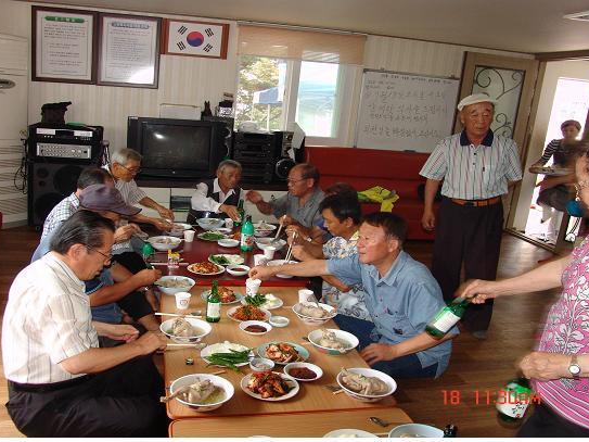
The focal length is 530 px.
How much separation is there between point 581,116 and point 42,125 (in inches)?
277

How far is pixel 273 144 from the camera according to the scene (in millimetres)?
6008

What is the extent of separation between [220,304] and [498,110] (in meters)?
6.17

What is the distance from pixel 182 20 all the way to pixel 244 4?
4.22 ft

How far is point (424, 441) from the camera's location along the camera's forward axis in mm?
1397

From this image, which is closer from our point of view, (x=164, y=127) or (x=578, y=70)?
(x=164, y=127)

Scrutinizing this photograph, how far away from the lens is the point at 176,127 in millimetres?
5718

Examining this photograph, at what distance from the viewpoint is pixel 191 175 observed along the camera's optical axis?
19.2 feet

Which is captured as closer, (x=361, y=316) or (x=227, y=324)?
(x=227, y=324)

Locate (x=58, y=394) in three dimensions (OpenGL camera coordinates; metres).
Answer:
(-0.88, -0.64, -1.94)

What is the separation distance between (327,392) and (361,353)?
19.4 inches

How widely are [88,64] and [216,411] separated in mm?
5299

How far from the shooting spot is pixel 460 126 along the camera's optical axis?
7.29 m

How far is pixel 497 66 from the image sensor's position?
7.20m

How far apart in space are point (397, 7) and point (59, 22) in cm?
370

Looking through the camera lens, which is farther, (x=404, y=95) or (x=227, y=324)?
(x=404, y=95)

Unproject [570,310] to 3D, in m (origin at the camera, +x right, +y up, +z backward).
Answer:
(0.86, -0.28, -1.67)

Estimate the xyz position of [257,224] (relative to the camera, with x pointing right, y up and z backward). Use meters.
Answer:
(-0.29, -0.03, -4.12)

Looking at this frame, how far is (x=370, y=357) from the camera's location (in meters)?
2.28

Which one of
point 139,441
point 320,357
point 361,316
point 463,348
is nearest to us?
point 139,441

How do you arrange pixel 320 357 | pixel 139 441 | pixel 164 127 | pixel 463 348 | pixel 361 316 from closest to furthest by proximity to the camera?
pixel 139 441 < pixel 320 357 < pixel 361 316 < pixel 463 348 < pixel 164 127

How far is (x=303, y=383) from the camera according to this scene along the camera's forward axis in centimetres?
192

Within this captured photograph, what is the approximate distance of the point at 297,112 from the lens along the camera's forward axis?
676 cm
